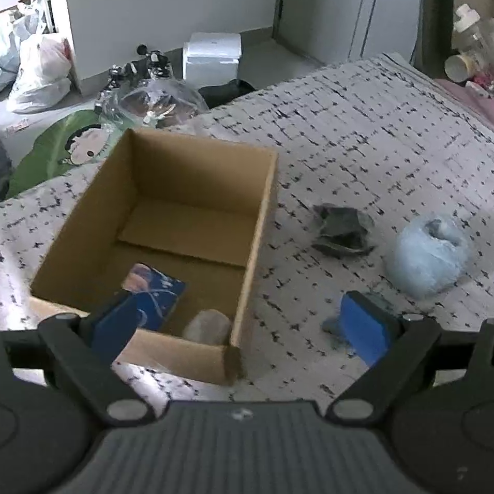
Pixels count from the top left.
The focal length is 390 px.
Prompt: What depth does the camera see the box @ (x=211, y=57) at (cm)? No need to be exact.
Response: The camera is 129 cm from the box @ (x=211, y=57).

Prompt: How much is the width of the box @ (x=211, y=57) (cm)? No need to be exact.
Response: Somewhere near 20 cm.

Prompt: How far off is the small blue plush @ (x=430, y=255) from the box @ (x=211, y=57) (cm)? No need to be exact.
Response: Roughly 116 cm.

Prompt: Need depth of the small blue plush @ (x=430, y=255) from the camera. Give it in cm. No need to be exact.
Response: I'd say 32 cm.

